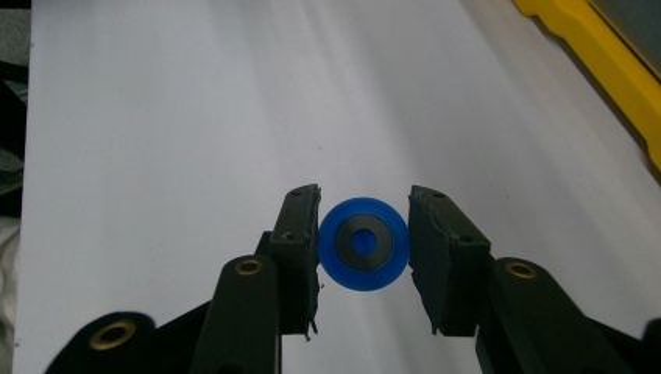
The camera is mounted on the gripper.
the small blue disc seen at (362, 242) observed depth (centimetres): 8.8
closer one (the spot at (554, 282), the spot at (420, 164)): spot at (554, 282)
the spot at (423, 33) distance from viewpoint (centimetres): 22.4
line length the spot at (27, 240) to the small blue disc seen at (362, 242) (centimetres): 20.0
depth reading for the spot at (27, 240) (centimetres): 18.5
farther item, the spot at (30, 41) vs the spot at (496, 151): spot at (30, 41)
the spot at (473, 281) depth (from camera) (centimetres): 7.0
